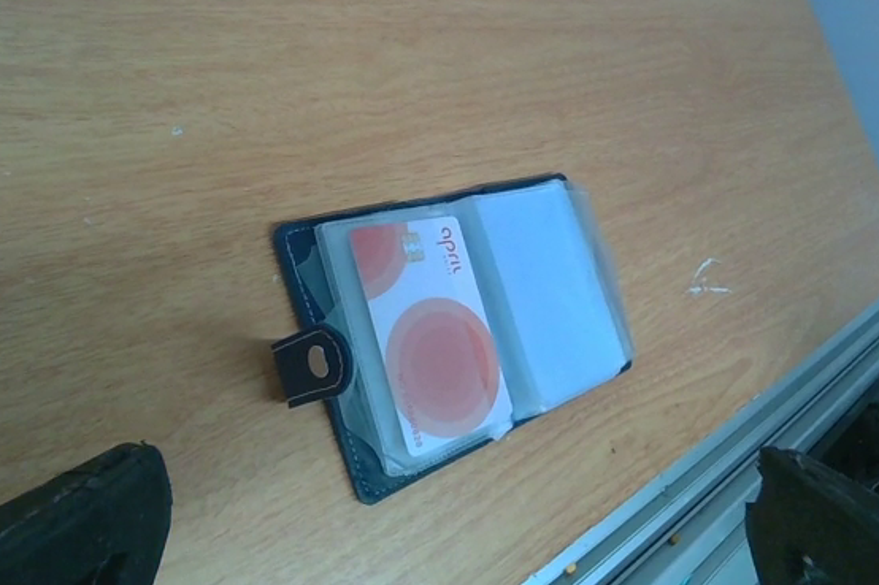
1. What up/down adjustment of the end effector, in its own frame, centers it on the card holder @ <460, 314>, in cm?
Move 5.5 centimeters down.
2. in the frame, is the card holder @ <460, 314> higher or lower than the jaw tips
The card holder @ <460, 314> is higher in the frame.
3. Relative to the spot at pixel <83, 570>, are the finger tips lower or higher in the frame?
The finger tips are higher in the frame.
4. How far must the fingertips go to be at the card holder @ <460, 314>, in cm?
Around 15.5 centimeters, I'd say.
